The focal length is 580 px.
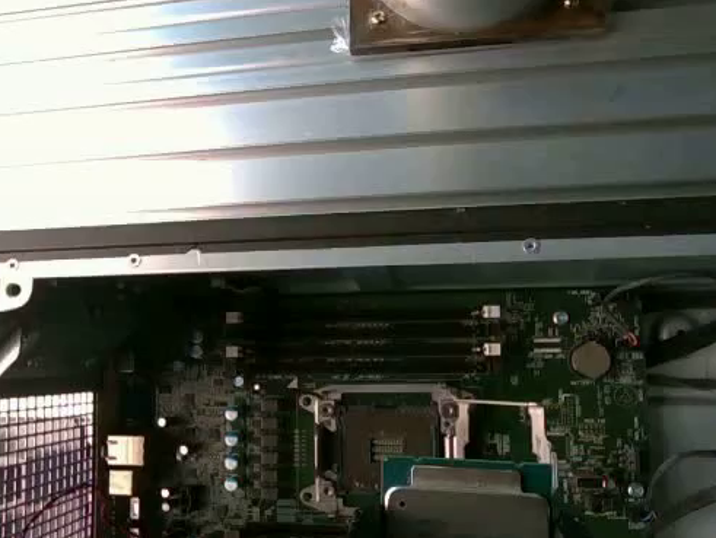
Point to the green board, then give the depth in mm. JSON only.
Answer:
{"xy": [206, 432], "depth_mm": 342}

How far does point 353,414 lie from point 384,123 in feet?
0.607

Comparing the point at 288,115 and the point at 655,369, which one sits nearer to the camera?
the point at 655,369

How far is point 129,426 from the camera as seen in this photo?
335mm

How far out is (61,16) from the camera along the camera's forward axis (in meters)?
0.428

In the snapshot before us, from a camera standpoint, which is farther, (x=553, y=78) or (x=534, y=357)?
(x=553, y=78)

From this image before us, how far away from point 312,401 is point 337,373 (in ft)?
0.072

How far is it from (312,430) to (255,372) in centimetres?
4.9

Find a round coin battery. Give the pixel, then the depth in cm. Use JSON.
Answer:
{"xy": [586, 357], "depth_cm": 31.6}

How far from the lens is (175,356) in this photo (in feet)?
1.151

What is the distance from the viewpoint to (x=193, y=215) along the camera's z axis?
388 millimetres

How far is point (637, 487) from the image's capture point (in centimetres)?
30.7

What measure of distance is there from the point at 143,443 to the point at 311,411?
9.8 centimetres

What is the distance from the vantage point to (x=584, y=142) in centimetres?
35.8

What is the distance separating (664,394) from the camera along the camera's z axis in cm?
32.7

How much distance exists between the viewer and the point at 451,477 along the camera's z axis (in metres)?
0.151

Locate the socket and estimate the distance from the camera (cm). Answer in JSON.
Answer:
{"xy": [384, 439], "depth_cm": 32.6}

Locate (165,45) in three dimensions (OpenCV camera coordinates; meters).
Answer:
(-0.135, -0.156, 0.411)

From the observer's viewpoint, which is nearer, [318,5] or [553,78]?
[553,78]

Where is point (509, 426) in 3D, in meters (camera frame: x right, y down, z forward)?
(0.085, 0.088, 0.321)
